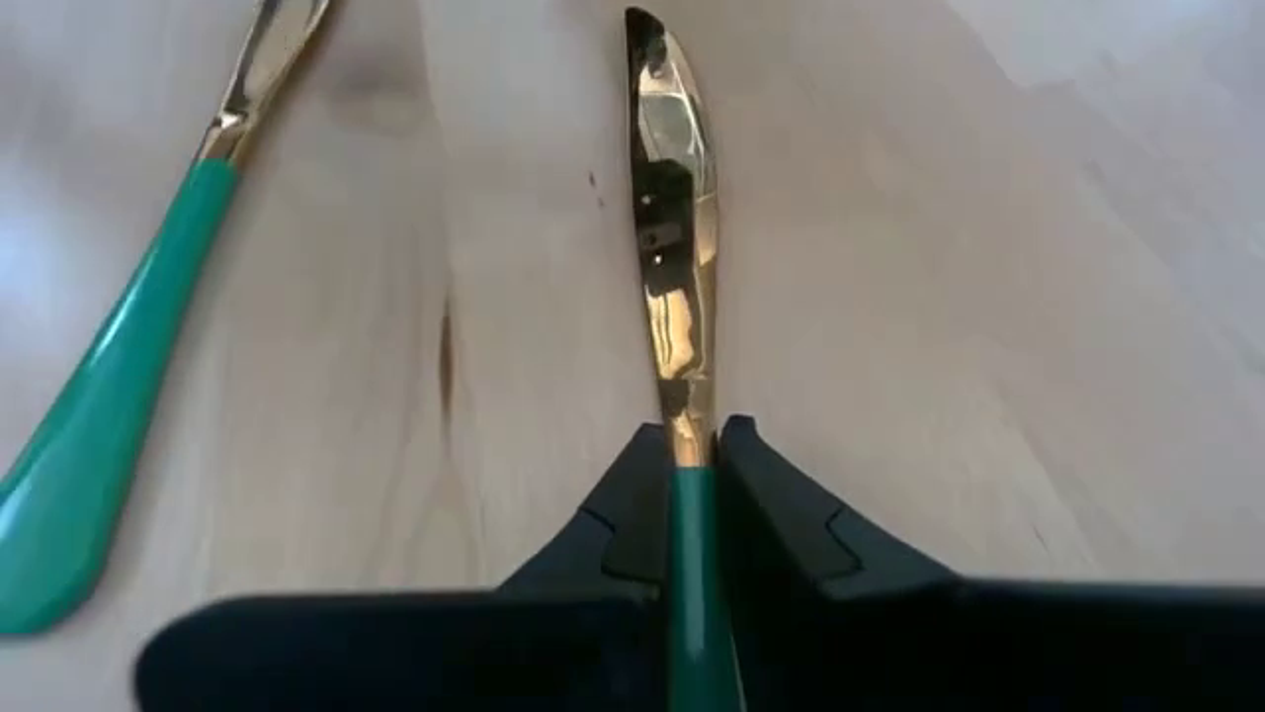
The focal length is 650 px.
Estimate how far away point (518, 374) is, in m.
0.10
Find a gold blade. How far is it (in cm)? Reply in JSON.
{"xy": [674, 169], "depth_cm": 11.7}
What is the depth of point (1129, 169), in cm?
11.7
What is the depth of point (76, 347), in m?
0.11
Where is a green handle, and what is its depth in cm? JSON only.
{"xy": [64, 485], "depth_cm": 9.6}
